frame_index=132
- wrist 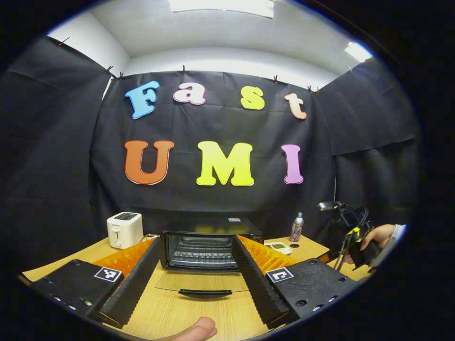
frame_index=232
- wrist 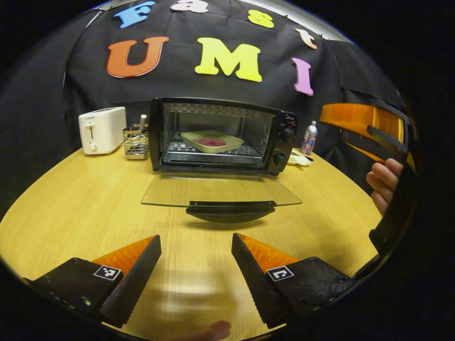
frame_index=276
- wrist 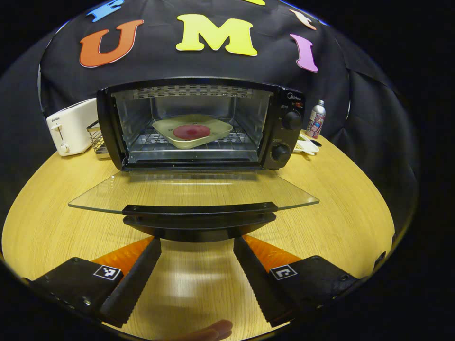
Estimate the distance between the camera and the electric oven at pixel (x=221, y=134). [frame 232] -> roughly 0.471 m
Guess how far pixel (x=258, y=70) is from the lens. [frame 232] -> roughly 0.638 m
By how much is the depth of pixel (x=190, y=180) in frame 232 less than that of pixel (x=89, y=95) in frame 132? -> 0.240 m
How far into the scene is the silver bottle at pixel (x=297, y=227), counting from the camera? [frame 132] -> roughly 0.723 m
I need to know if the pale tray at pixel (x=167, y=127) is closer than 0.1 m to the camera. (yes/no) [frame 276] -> no
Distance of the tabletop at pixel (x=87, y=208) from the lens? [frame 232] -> roughly 0.177 m
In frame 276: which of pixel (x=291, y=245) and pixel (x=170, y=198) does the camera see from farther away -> pixel (x=170, y=198)
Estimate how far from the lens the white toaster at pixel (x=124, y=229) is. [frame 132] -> roughly 0.464 m
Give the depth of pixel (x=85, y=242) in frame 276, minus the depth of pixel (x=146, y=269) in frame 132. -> 0.039 m
